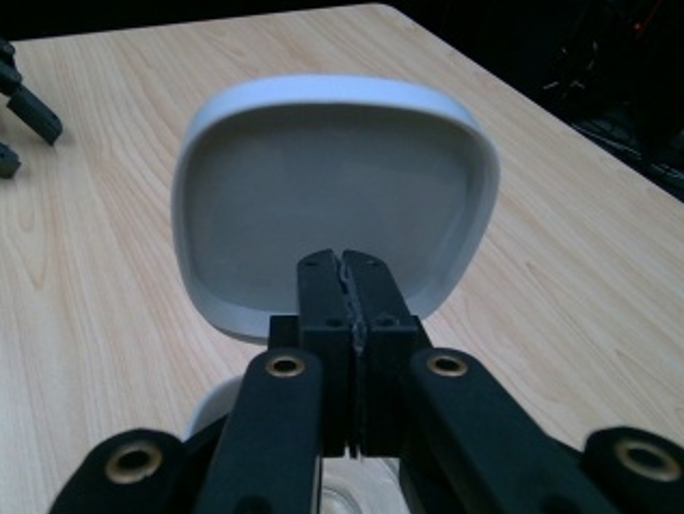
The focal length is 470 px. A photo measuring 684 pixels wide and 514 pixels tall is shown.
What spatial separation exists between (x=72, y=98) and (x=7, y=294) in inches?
8.24

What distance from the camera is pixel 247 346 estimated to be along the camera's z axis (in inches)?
9.98

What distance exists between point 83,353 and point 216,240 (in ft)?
0.588

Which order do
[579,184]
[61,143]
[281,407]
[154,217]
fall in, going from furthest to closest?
[579,184] → [61,143] → [154,217] → [281,407]

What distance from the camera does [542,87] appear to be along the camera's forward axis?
168.8cm

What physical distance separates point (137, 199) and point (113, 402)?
0.148m

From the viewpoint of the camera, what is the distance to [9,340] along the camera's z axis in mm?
229

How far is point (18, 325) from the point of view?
0.236 m

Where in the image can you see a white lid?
(333, 182)

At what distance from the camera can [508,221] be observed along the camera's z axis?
36.4cm

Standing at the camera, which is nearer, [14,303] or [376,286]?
[376,286]

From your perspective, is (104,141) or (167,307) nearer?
(167,307)

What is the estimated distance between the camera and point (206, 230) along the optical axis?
9.6cm

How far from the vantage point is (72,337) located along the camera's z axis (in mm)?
237

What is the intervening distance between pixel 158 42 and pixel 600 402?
49.1cm

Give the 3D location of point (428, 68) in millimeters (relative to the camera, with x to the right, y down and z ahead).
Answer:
(92, -205, 519)

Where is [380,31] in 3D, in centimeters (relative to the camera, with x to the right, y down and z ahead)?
(4.5, -27.0, 56.6)

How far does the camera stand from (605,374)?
0.284m
